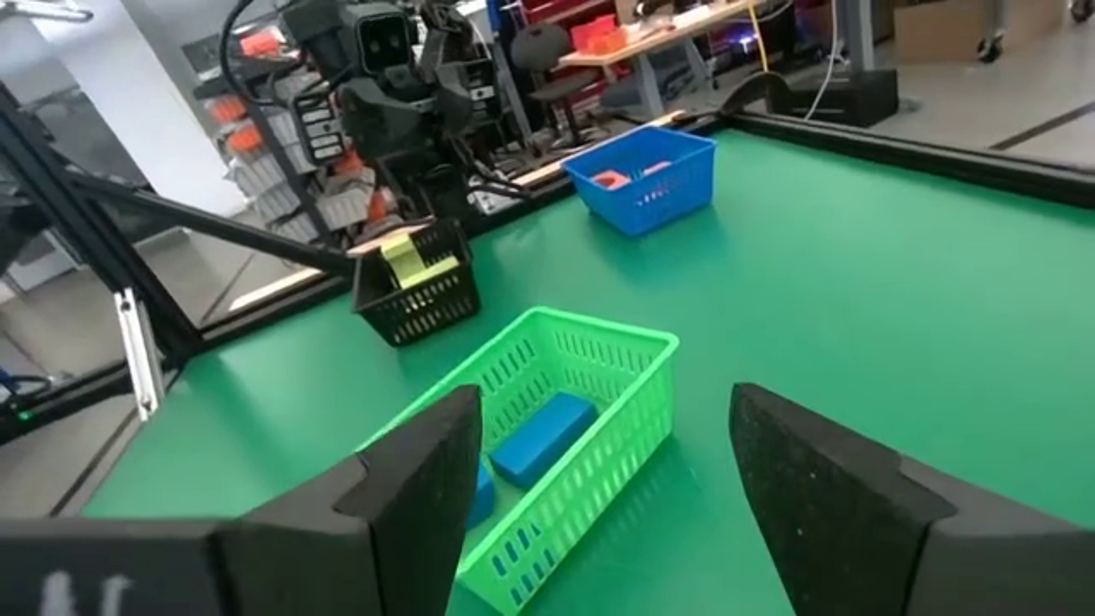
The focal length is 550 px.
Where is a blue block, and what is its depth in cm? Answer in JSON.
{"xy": [534, 447], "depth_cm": 28.7}
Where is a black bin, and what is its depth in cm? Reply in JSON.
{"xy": [408, 313], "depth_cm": 46.2}
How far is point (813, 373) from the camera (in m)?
0.298
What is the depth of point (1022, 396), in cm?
24.1
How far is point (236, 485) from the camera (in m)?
0.395
